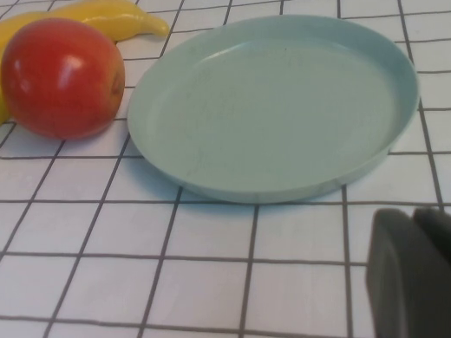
To crop the banana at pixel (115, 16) out of the photo while keeping the red apple, which edge should you trim from: bottom or top?

top

Suppose another picture is butted against this photo's left edge. Is the banana nearer that shared border than the opposite edge?

yes

Where should a text box go to avoid covering the red apple, left or right?

right

If you convert top-origin pixel y to y-up coordinates using y' = height - y, which has the smaller y', the banana or the red apple?

the red apple

Which side edge of the image is the banana close to, right or left?

left

